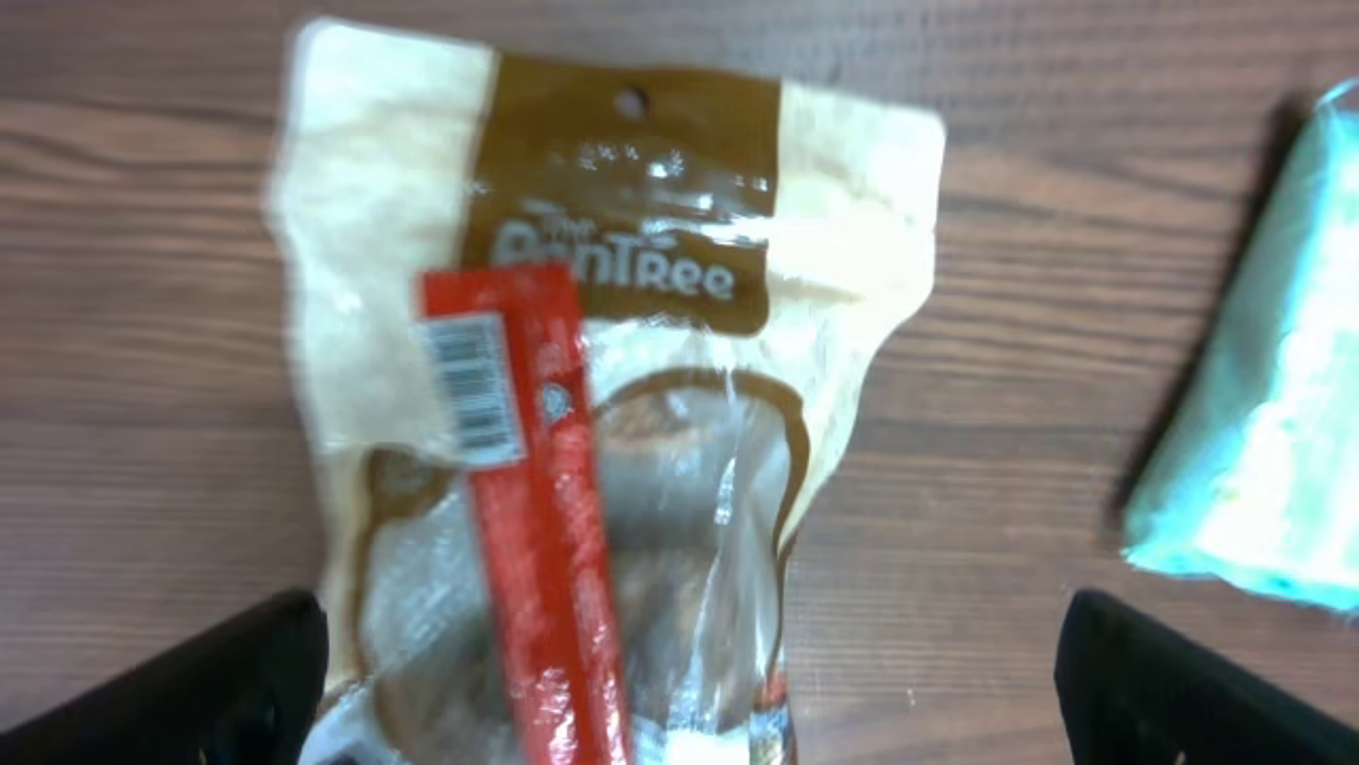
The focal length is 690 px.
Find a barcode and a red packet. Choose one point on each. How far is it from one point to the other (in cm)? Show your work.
Barcode: at (463, 336), depth ≈ 14.6 cm
Red packet: at (502, 315), depth ≈ 14.6 cm
Difference in the image plane ≈ 0.9 cm
Depth difference = 14.6 − 14.6 = 0.0 cm
Distance = √(difference in the image plane² + depth difference²) = √(0.9² + 0.0²) = 0.9 cm
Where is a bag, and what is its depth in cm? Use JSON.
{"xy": [725, 194], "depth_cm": 16.4}
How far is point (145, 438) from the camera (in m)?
0.182
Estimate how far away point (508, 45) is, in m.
0.164
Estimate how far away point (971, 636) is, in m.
0.210
